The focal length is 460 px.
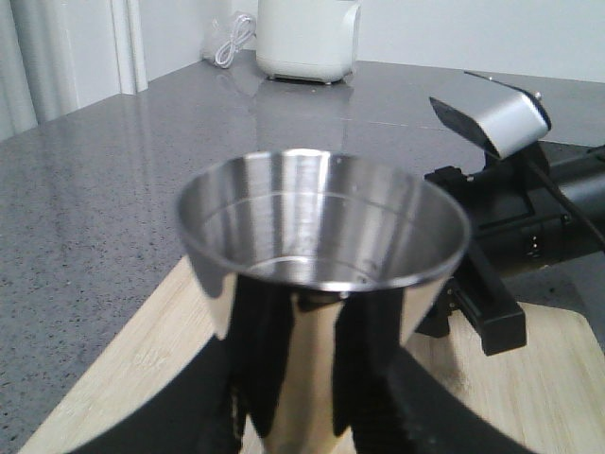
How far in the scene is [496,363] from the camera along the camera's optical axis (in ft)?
0.864

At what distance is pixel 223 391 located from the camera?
7.5cm

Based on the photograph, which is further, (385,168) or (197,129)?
(197,129)

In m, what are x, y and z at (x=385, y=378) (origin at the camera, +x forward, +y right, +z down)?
(0.080, 0.014, 0.029)

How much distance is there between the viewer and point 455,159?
2.030 feet

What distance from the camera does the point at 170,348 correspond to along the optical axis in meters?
0.258

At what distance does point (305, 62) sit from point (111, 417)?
0.821 m

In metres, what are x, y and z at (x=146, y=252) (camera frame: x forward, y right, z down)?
(0.375, -0.126, 0.035)

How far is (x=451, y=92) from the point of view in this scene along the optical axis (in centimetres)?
23.1

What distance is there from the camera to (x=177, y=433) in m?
0.061

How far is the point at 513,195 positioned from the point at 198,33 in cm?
96.6

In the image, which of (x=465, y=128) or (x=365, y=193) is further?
(x=465, y=128)

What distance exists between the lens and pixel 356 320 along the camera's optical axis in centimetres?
6.7

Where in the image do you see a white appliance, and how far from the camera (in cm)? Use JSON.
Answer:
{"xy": [309, 39], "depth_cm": 91.5}

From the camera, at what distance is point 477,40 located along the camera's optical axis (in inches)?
47.34

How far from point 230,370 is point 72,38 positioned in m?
0.730

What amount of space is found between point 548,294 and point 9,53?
25.20 inches

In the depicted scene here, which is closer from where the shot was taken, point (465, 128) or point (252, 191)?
point (252, 191)
